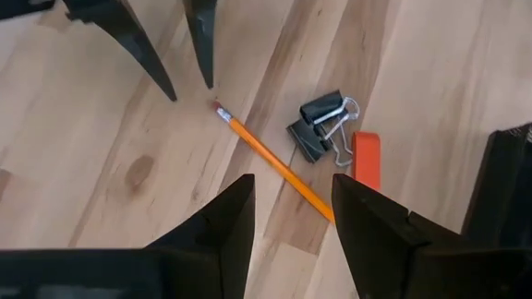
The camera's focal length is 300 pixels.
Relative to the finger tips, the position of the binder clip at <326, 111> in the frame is higher.
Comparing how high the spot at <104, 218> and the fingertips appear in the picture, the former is lower.
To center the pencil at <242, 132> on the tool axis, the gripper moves 3.3 centimetres to the left and 2.7 centimetres down.
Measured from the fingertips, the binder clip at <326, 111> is 13.0 centimetres away.
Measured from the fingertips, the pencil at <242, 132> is 13.6 centimetres away.
